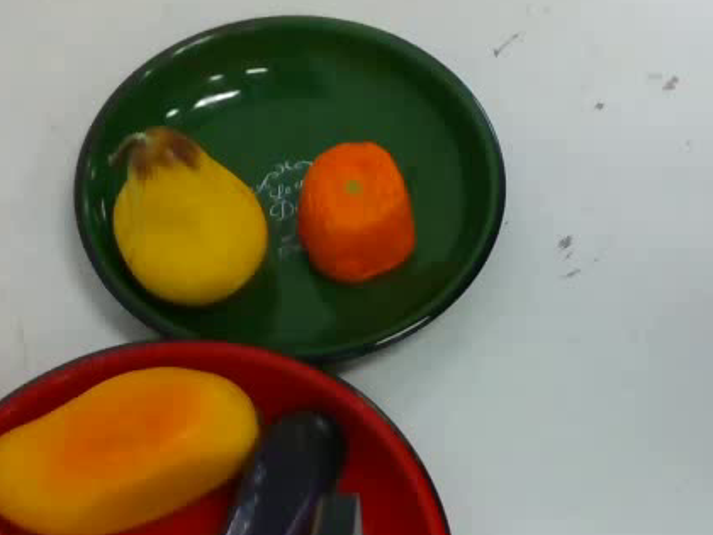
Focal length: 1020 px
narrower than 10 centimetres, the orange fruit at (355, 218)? yes
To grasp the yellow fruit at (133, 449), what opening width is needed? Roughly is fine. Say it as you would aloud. six centimetres
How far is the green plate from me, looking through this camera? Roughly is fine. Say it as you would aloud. fifty-nine centimetres
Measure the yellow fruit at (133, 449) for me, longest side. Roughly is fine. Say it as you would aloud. twelve centimetres
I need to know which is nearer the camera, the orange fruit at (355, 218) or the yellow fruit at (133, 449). the yellow fruit
